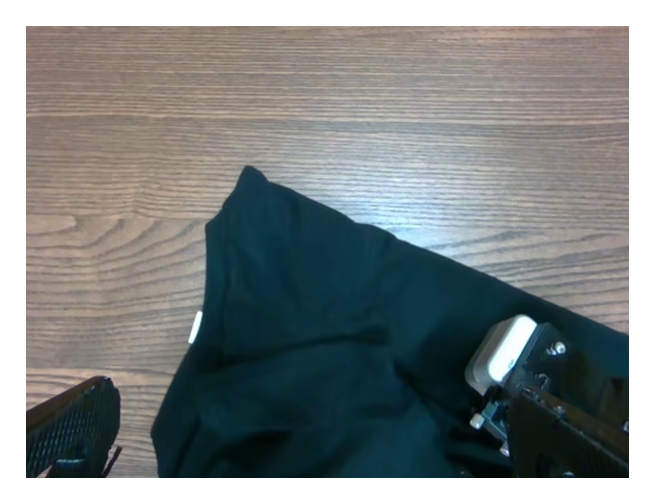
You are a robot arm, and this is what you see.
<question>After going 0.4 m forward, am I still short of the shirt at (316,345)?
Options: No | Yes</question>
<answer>No</answer>
